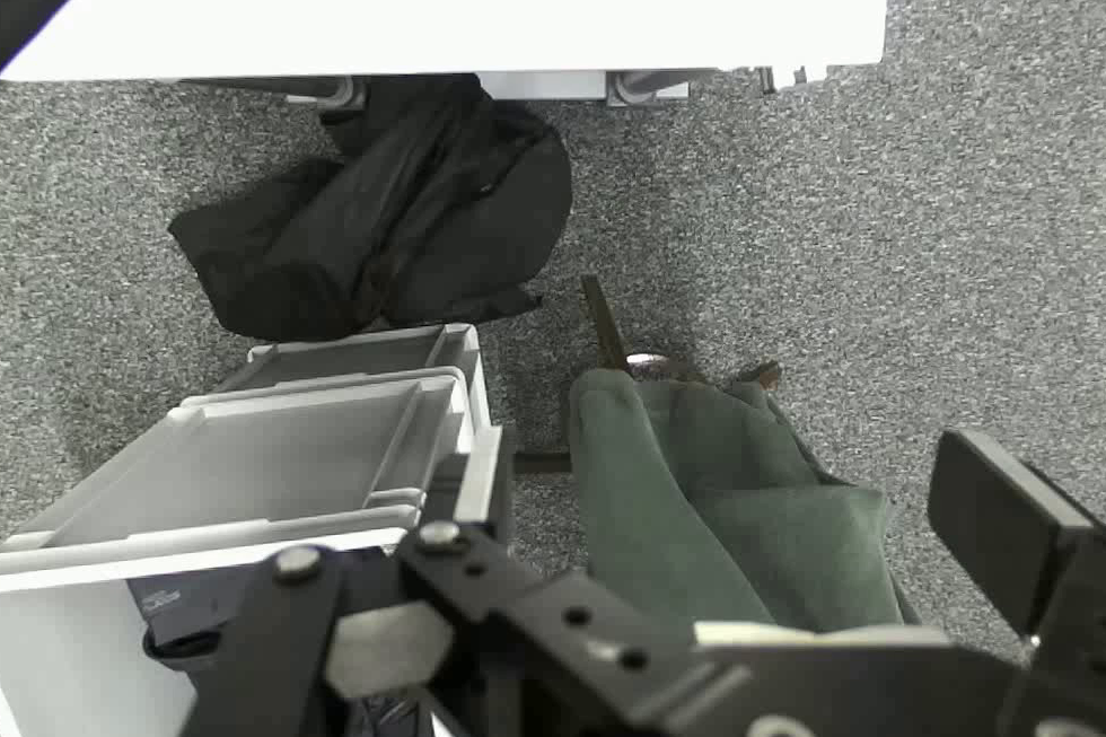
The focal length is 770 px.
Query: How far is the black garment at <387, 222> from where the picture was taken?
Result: 1.090 metres
